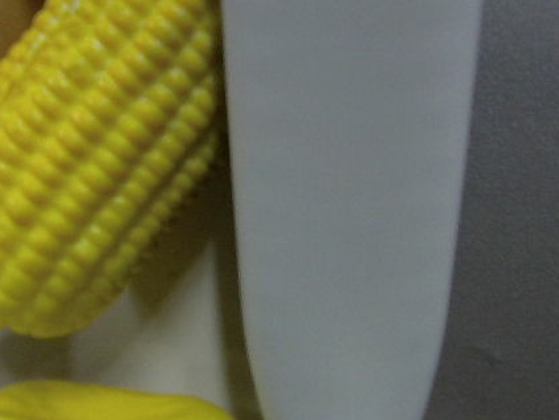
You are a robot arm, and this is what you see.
**Question:** Which is closer: the point at (527, 86), the point at (300, 0)?
**Answer:** The point at (300, 0) is closer to the camera.

**Question:** Is the point at (227, 361) nearer than 0.08 m to the camera or not?
**Answer:** No.

**Question:** In the actual world, the point at (300, 0) is how far from the point at (527, 86)?
**Answer:** They're about 0.083 m apart.

**Question:** Please report the distance between the lens and the point at (501, 163).
**Answer:** I'd say 0.159 m.

**Question:** how far is it the point at (501, 163) to the point at (69, 321)
**Answer:** It comes to 0.113 m.

**Question:** How far is the point at (176, 251) from me, looking through this camera?
**Answer:** The camera is 0.176 m from the point at (176, 251).

**Question:** How far does the camera sit from the point at (27, 314)?
**Answer:** The camera is 0.133 m from the point at (27, 314).

